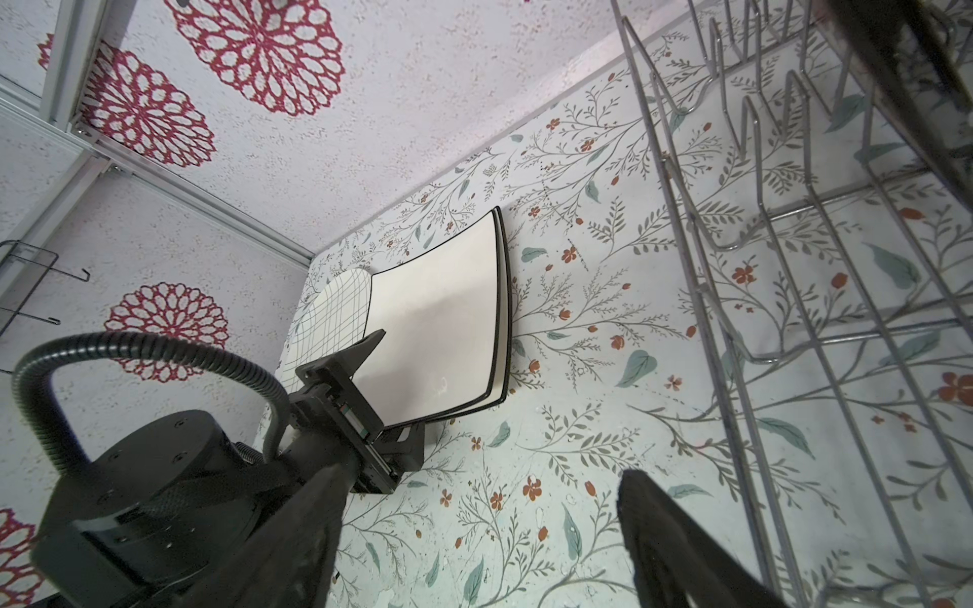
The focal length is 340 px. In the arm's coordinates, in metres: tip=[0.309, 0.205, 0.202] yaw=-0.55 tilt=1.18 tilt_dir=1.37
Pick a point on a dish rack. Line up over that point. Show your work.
Dish rack: pixel (755, 32)
Spot straight below the gripper: (668, 516)
Offset right in the image ≈ 0.177 m
Offset up in the image ≈ 0.342 m
Image right, in the arm's axes = (cos(yaw), sin(yaw)) = (cos(-0.55), sin(-0.55)) = (0.853, -0.523)
Image up, in the arm's axes = (-sin(yaw), cos(yaw)) = (0.523, 0.853)
Move = offset right × image right + offset up × image up = 0.177 × (0.853, -0.523) + 0.342 × (0.523, 0.853) = (0.330, 0.199) m
New position = tip + move = (0.309, 0.205) + (0.330, 0.199) = (0.639, 0.404) m
Distance to move = √(0.330² + 0.199²) = 0.385 m
Lined up to begin with (within 0.02 m)? 0.385 ≥ 0.02, so no
